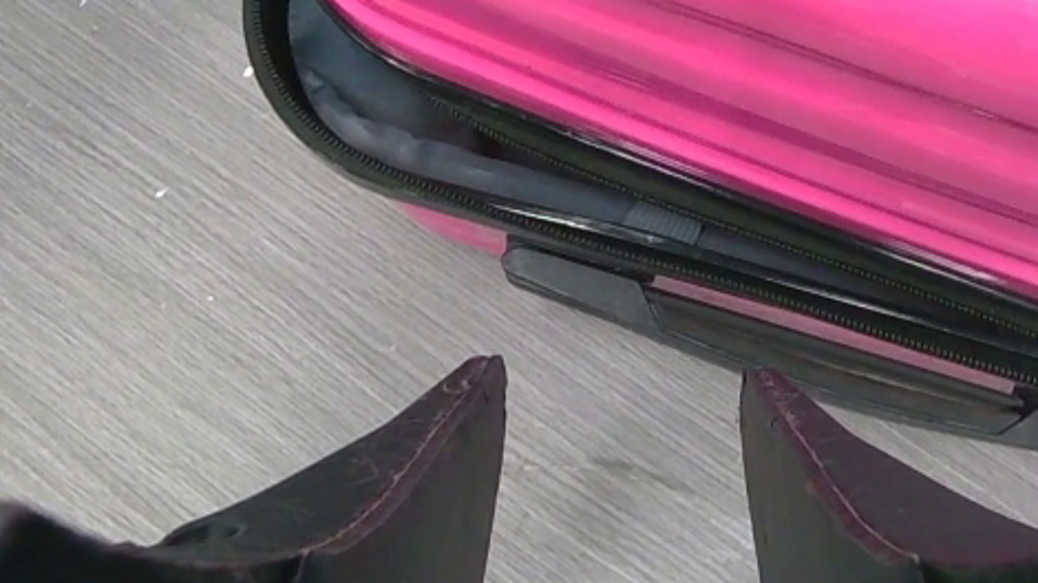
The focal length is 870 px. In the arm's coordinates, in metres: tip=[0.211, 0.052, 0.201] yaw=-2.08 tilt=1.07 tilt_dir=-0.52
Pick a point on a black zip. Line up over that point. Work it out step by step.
Black zip: pixel (809, 294)
Where the gripper would land: (614, 385)
Error right in the image ≈ 0.053 m
Error up in the image ≈ 0.023 m
Image right, in the arm's axes = (cos(yaw), sin(yaw)) = (cos(-2.08), sin(-2.08)) = (-0.487, -0.873)
Image up, in the arm's axes = (-sin(yaw), cos(yaw)) = (0.873, -0.487)
Move = error right × image right + error up × image up = 0.053 × (-0.487, -0.873) + 0.023 × (0.873, -0.487) = (-0.006, -0.057) m
Target = tip + move = (0.211, 0.052) + (-0.006, -0.057) = (0.205, -0.005) m
Length of the move = √((-0.006)² + (-0.057)²) = 0.057 m
Lined up before the move (within 0.02 m)? 0.057 ≥ 0.02, so no
